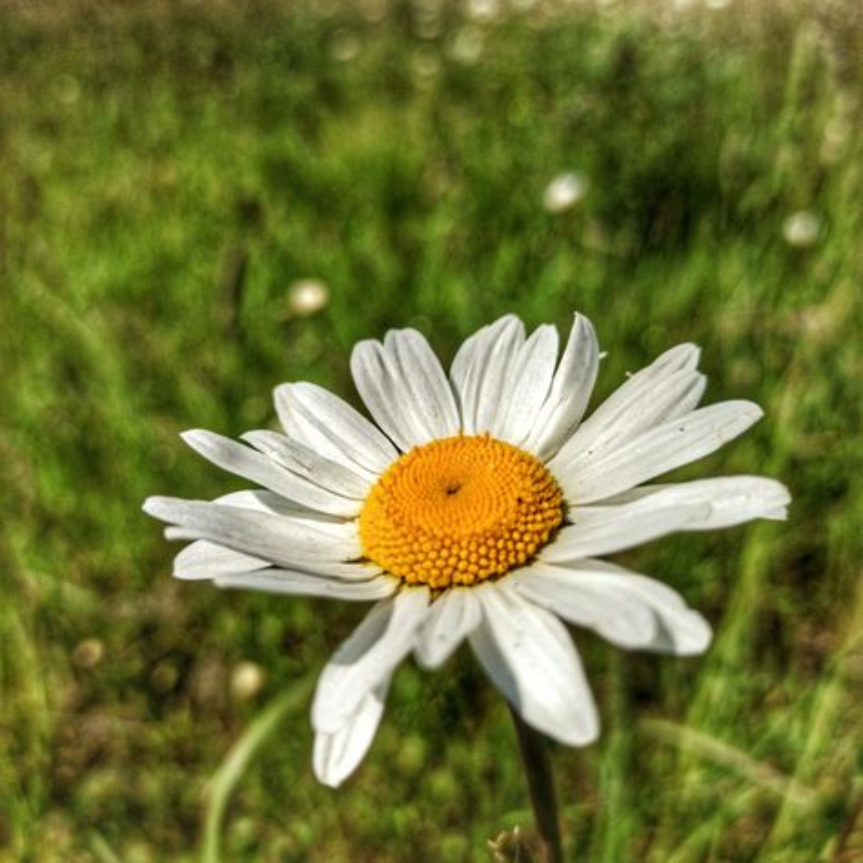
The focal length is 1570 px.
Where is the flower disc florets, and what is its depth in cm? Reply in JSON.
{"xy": [459, 512], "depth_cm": 12.1}
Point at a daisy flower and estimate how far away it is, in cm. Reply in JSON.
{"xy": [472, 517], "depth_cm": 12.1}
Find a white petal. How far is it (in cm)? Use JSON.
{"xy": [252, 532], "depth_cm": 11.9}
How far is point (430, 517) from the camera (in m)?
0.121
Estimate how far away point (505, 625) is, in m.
0.111
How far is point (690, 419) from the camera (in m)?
0.119
